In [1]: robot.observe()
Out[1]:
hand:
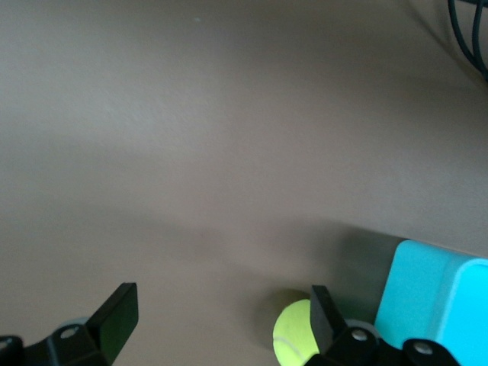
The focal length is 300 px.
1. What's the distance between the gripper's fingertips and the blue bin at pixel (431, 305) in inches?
6.1
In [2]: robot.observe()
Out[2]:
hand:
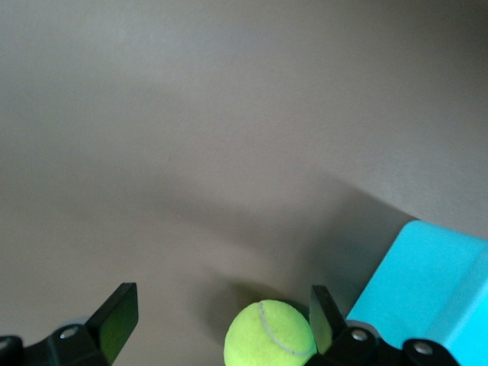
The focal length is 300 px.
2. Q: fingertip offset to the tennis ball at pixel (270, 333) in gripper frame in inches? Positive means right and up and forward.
(1.0, -1.5, 0.7)
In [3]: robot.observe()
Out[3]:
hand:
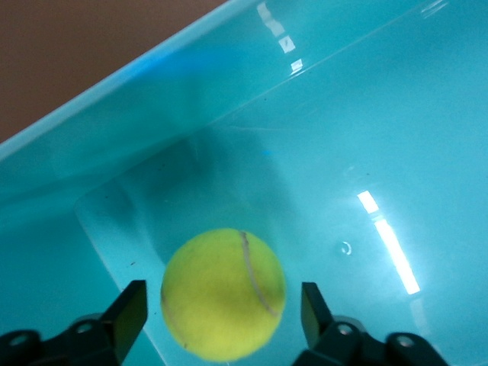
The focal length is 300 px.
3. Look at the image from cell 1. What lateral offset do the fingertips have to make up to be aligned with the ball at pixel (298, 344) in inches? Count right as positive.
2.2
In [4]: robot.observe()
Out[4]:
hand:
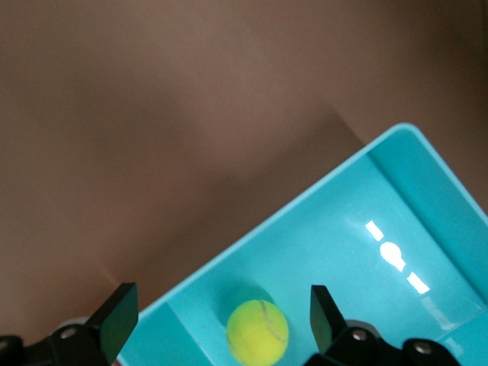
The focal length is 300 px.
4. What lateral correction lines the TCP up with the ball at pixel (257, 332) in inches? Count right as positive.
0.9
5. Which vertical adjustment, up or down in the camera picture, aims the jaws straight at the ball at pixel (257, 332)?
down
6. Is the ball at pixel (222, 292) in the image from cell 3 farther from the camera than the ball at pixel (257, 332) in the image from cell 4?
No.
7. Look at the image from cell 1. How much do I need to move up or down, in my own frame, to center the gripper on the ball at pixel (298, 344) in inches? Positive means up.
-3.2
